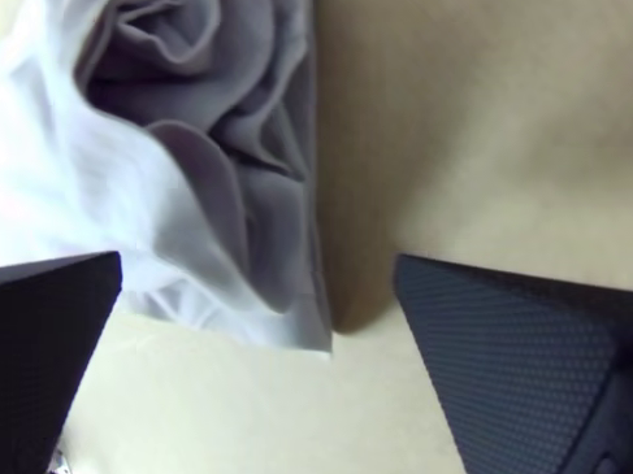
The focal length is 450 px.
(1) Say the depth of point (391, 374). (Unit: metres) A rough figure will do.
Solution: 0.17 m.
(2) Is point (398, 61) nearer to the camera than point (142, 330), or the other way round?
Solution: Point (398, 61).
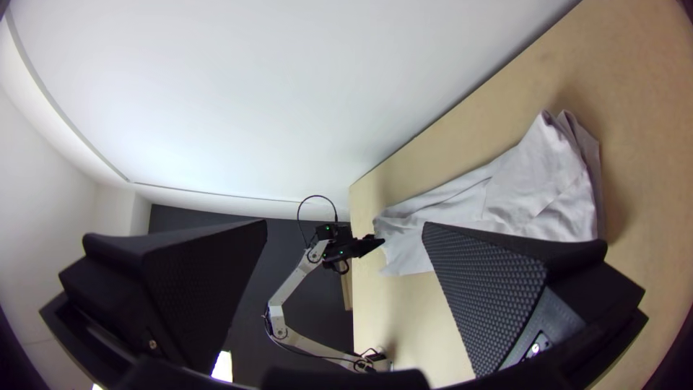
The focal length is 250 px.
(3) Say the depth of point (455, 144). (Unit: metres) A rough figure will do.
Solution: 0.51 m.
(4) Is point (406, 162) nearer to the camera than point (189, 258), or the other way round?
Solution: Point (189, 258).
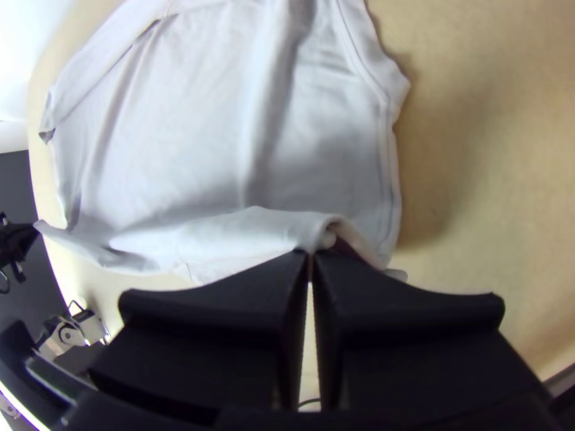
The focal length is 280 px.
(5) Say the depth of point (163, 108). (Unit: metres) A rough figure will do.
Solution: 0.25 m.
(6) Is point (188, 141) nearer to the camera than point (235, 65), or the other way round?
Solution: Point (235, 65).
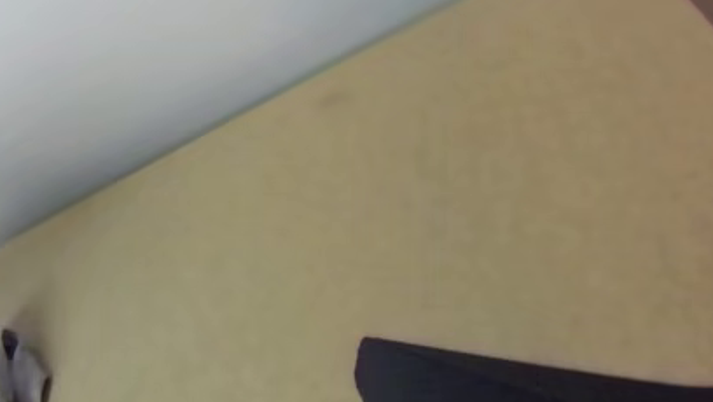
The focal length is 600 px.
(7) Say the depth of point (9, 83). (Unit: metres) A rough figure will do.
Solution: 0.50 m.
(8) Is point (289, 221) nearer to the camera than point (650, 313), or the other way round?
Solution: Point (650, 313).
